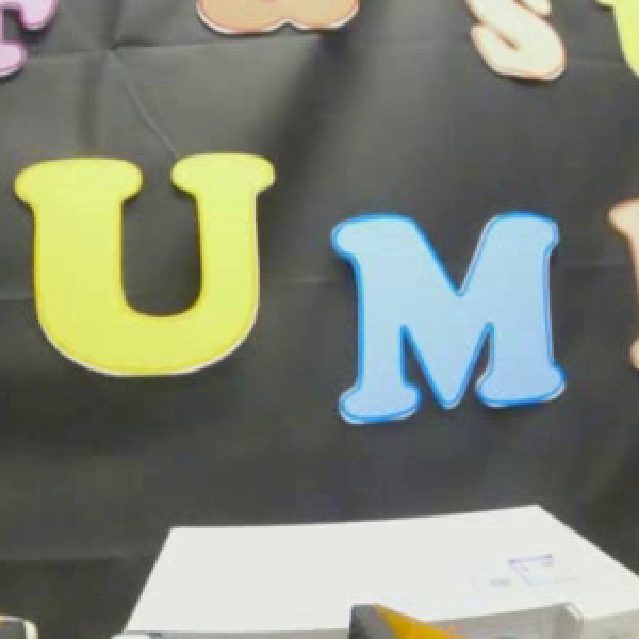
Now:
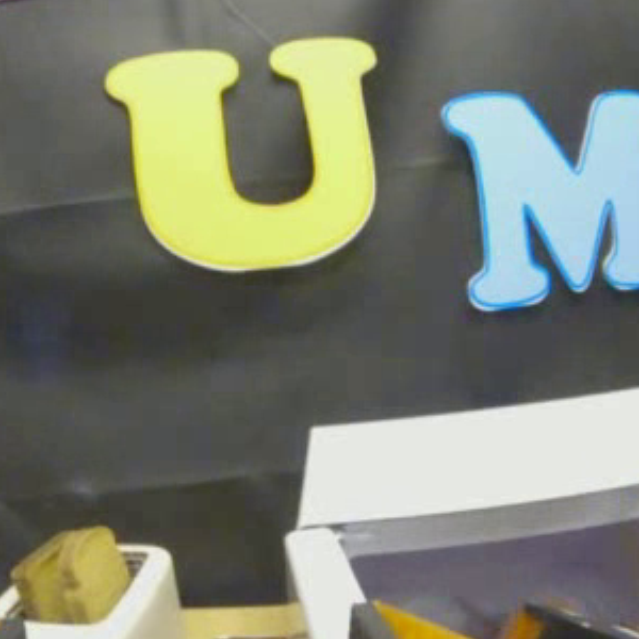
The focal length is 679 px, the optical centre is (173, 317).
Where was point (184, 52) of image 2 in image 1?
[92, 158]
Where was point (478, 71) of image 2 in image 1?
[377, 188]
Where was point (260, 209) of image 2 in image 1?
[147, 319]
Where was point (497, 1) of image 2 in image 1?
[408, 115]
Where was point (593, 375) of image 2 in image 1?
[454, 487]
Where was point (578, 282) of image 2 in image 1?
[449, 399]
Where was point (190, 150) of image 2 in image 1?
[87, 257]
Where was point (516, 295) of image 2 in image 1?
[385, 410]
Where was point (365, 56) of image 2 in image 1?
[264, 174]
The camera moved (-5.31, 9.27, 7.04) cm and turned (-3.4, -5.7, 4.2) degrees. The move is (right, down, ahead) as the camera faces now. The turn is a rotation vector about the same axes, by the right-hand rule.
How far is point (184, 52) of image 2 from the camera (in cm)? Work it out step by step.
Match in image 1: (92, 158)
Lens distortion: too large to triangulate
Depth ≈ 82.4 cm
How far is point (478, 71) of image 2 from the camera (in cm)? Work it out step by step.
Match in image 1: (377, 188)
Lens distortion: too large to triangulate
Depth ≈ 79.6 cm
